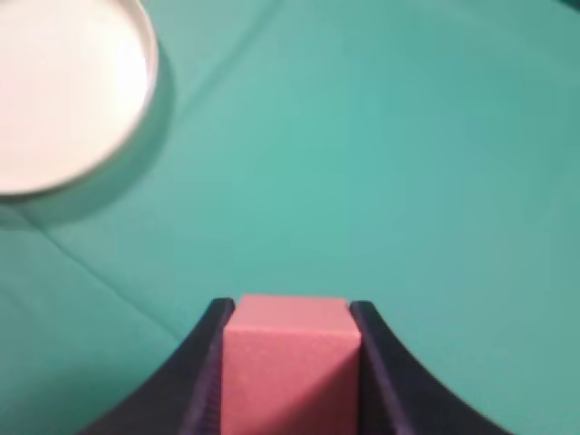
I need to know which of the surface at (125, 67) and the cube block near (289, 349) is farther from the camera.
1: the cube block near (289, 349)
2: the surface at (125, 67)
2

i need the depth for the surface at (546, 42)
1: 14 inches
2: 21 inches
1

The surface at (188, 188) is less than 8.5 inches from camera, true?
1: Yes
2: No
2

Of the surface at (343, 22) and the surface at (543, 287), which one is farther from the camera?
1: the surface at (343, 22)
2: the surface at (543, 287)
1

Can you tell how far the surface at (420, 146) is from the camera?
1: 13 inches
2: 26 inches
1

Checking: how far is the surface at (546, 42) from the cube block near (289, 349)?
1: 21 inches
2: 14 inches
2

